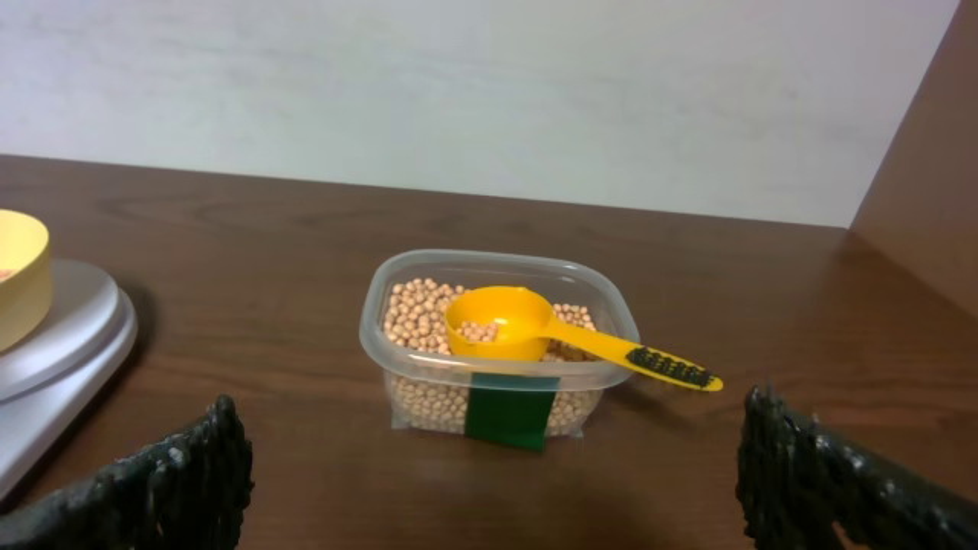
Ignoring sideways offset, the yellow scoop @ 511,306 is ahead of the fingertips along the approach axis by 21.5 centimetres.
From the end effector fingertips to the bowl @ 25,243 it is 32.3 centimetres.
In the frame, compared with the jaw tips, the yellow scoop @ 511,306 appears higher.
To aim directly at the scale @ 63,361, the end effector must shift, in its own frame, down.
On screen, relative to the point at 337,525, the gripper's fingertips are higher.
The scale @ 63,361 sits 30.3 centimetres from the gripper's fingertips.
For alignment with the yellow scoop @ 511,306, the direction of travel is right.
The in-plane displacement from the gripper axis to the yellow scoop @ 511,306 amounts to 1.6 centimetres to the right and 8.4 centimetres down.
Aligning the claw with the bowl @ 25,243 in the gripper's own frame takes 26.2 centimetres to the left and 3.0 centimetres down.
